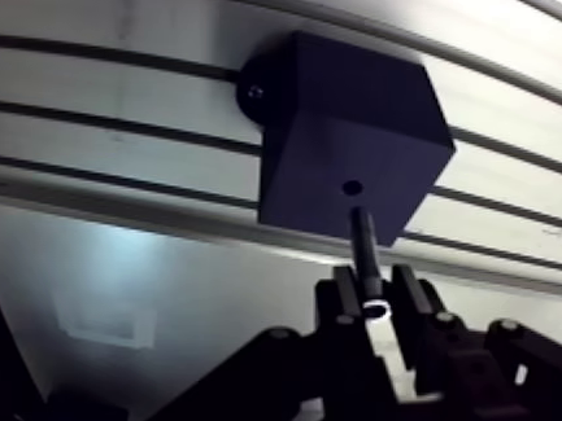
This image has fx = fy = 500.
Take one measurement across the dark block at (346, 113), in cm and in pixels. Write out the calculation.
Real size ≈ 9.7 cm
Edges: (323, 233), (360, 49)
Apparent size = √((360 - 323)² + (233 - 49)²) = 188 px
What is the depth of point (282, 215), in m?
0.25
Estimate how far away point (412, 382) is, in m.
0.56
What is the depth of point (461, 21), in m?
0.23
